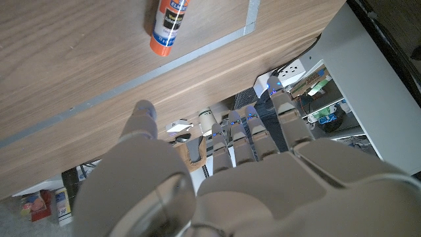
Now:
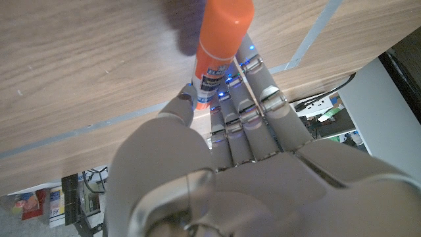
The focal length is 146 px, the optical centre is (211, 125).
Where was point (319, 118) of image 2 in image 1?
[309, 93]
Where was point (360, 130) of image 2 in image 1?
[349, 100]
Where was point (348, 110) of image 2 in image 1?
[336, 80]
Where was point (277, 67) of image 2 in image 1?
[234, 33]
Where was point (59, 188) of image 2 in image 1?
[63, 188]
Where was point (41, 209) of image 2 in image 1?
[48, 210]
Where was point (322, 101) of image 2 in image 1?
[295, 67]
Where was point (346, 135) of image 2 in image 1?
[335, 106]
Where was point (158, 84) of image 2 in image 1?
[124, 58]
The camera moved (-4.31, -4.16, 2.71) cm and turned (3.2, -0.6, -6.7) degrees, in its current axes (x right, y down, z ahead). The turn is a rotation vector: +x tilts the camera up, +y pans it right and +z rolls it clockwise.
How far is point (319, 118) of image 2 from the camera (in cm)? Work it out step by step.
Same point in image 1: (309, 93)
Lens distortion: small
Without the rotation = (309, 93) rotated by (-3.2, 0.6, 6.7) degrees = (313, 113)
Disparity in x = 313 - 319 = -6 px, too small to triangulate
Depth by eye ≈ 148.4 cm
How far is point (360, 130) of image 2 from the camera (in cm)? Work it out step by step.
Same point in image 1: (349, 100)
Lens distortion: small
Without the rotation = (349, 100) rotated by (-3.2, 0.6, 6.7) degrees = (353, 124)
Disparity in x = 353 - 360 = -7 px, too small to triangulate
Depth by eye ≈ 109.5 cm
